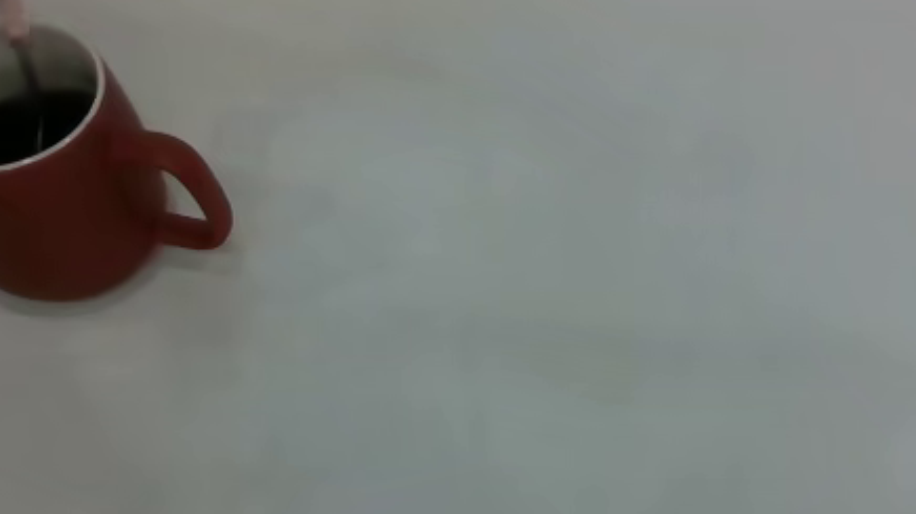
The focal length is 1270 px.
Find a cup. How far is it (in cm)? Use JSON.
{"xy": [38, 200], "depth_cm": 51.7}
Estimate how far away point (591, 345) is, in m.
0.566
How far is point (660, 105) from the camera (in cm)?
63.6
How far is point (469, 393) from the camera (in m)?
0.553
